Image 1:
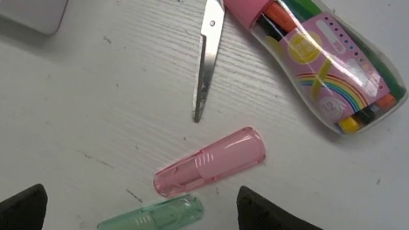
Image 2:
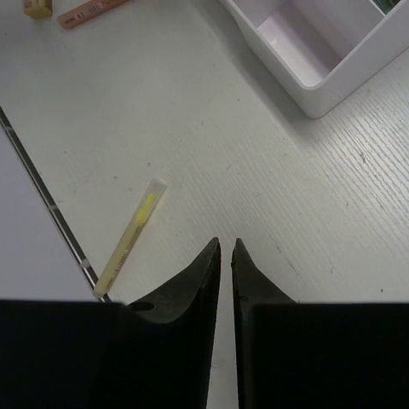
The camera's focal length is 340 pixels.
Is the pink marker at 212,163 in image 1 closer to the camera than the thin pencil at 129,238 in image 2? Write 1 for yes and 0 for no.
1

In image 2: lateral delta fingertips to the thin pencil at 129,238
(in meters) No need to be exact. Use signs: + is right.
-0.09

